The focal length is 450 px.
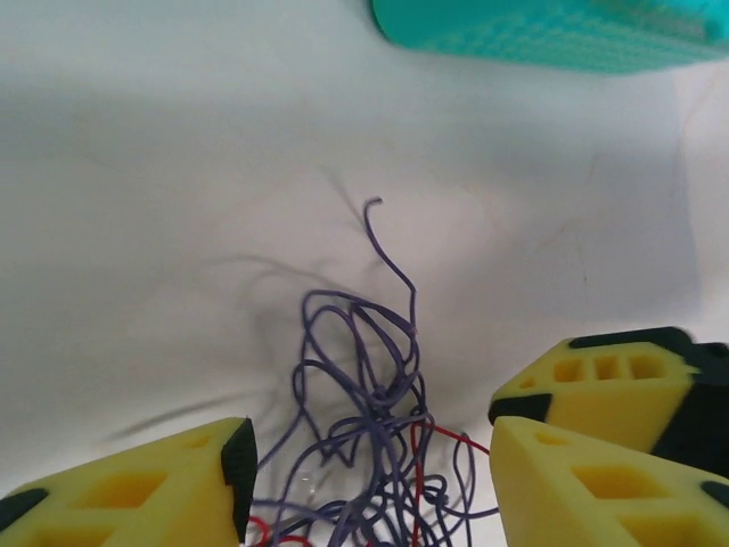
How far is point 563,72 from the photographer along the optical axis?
0.254 m

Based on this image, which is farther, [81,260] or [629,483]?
[81,260]

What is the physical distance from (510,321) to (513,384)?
6.3cm

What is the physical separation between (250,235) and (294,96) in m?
0.053

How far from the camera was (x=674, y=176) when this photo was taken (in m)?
0.333

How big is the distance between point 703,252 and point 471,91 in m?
0.276

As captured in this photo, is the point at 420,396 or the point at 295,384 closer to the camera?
the point at 295,384

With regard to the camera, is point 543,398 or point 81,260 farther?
point 543,398

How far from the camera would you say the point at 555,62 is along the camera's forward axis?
0.737 ft

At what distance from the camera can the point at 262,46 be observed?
5.98 inches

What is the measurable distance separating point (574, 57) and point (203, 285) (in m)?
0.198

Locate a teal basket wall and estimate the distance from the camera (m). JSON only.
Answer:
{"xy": [547, 29], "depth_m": 0.156}

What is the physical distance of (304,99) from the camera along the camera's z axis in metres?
0.160

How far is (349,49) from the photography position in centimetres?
17.2

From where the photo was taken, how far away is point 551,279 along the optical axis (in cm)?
23.9

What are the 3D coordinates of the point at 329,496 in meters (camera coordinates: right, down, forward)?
(-0.013, 0.079, 0.158)

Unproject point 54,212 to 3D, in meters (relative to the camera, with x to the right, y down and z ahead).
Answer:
(-0.082, -0.016, 0.117)

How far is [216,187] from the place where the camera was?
14.1 cm
